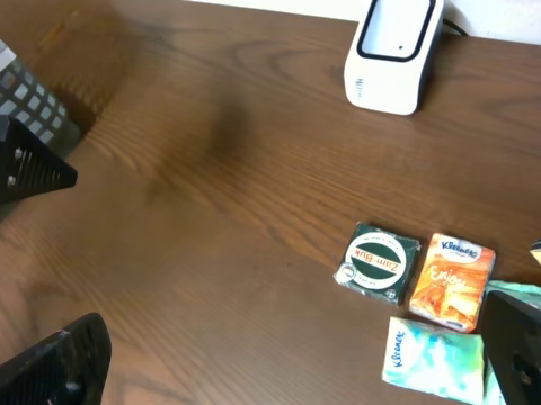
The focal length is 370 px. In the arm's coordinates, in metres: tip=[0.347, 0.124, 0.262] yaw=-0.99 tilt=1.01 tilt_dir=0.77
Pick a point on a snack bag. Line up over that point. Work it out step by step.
Snack bag: pixel (446, 299)
Going straight down, the gripper lands at: (371, 397)
Gap right in the image ~ 0.072 m
Gap up in the image ~ 0.070 m
Image right, in the arm's axes = (cos(yaw), sin(yaw)) = (cos(-0.99), sin(-0.99)) = (0.549, -0.836)
Image up, in the arm's axes = (-sin(yaw), cos(yaw)) = (0.836, 0.549)
Move = gap right * image right + gap up * image up = 0.072 * (0.549, -0.836) + 0.070 * (0.836, 0.549) = (0.098, -0.022) m
Goal = tip + move = (0.347, 0.124) + (0.098, -0.022) = (0.445, 0.102) m
Distance to move = sqrt(0.098**2 + (-0.022)**2) = 0.100 m
Lined up to begin with (within 0.02 m)? 0.100 >= 0.02, so no
